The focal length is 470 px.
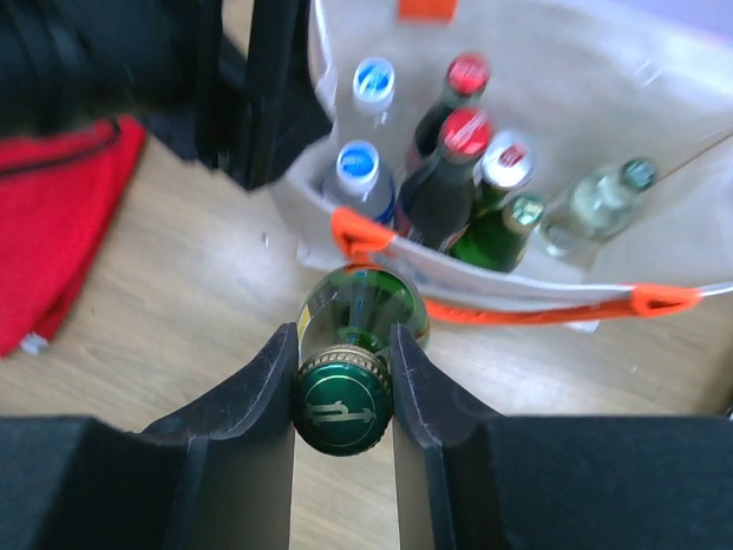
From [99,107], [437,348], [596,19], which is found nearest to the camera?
[99,107]

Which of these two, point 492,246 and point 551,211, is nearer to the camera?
point 492,246

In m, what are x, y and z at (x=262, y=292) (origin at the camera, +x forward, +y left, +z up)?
(0.523, 0.117, -0.019)

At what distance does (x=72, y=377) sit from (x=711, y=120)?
25.09 inches

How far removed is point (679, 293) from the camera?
0.855ft

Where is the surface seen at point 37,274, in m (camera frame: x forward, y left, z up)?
(0.496, 0.357, 0.001)

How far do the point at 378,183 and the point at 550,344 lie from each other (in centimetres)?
29.1

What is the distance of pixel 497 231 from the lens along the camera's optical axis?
1.269 feet

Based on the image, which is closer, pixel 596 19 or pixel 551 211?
pixel 596 19

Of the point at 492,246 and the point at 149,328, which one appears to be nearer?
the point at 492,246

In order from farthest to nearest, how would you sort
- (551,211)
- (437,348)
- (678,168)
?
(437,348) > (551,211) > (678,168)

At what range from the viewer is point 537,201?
34.6cm

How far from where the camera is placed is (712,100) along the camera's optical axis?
31.3 cm

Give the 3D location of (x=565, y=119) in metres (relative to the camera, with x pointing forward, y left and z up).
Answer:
(0.396, -0.172, 0.134)

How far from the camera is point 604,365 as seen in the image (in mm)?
507

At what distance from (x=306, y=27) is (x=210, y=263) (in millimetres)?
382

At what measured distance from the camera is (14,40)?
5.58 inches

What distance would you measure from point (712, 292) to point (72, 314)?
0.590 metres

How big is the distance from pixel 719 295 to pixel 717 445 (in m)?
0.617

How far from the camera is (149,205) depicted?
54.1 centimetres

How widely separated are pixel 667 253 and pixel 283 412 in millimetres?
361

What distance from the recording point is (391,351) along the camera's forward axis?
11.7cm

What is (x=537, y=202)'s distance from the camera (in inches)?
13.62
